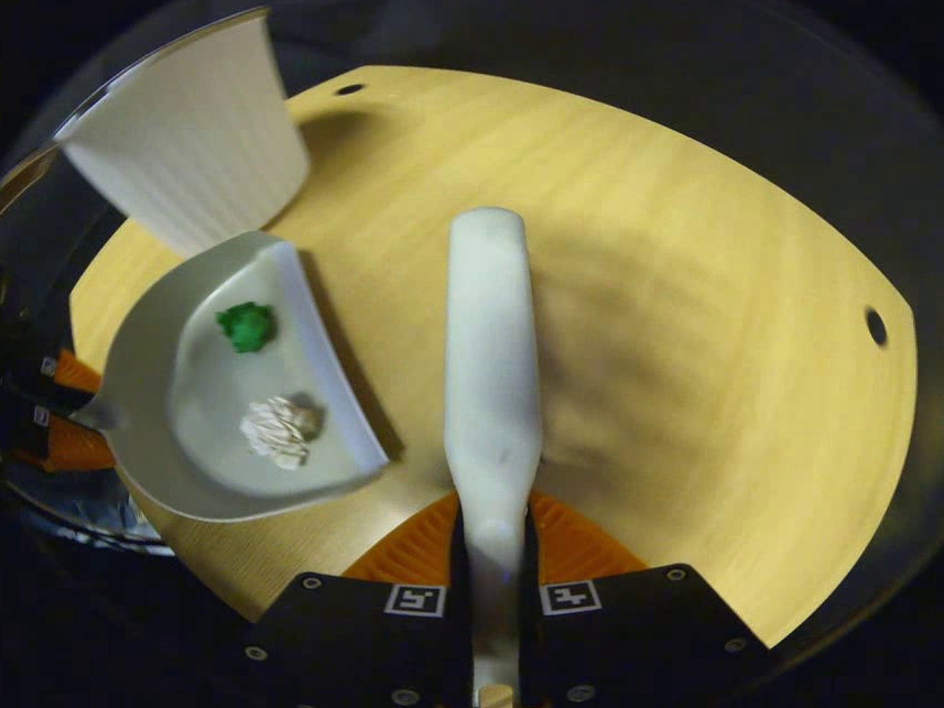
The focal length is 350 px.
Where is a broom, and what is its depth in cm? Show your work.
Location: (491, 355)
Opposite edges: (448, 467), (538, 467)
Size in the image = 538 - 448 = 90 px
Physical size ≈ 2.8 cm
Distance from the camera = focal length * physical size / size in the image = 350 * 2.8 / 90 = 10.9 cm
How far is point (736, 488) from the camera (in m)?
0.16
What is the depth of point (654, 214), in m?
0.24
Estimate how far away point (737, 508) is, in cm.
15.3
